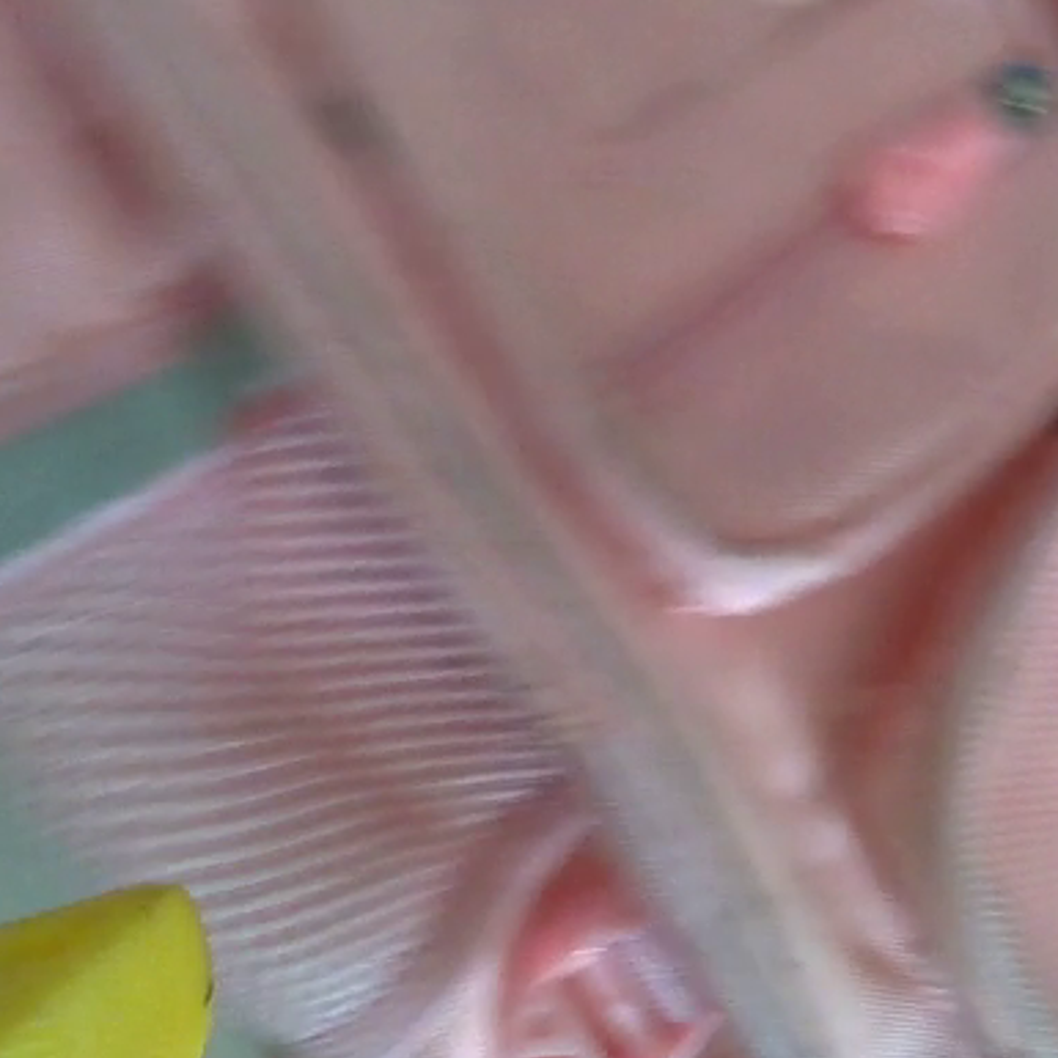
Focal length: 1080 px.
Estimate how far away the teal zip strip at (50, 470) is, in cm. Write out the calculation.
Actual span: about 1.0 cm
Edges: (31, 432), (76, 520)
Apparent span = sqrt((76 - 31)^2 + (520 - 432)^2) = 99 px
Depth = focal length * actual span / apparent span = 1080 * 1.0 / 99 = 10.9 cm
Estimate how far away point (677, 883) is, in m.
0.153
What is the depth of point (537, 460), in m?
0.134
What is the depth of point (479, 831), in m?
0.149
